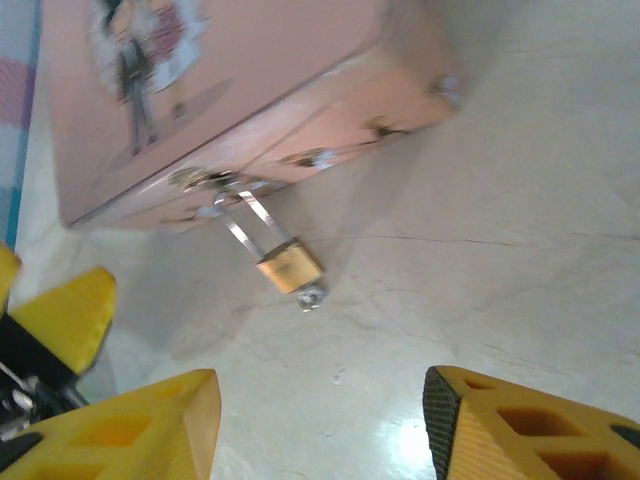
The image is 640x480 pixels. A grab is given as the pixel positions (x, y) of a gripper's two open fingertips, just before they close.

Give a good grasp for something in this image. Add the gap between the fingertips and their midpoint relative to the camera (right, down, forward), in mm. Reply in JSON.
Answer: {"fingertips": [[262, 280], [345, 237]], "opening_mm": 69, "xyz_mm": [-9, 11, 239]}

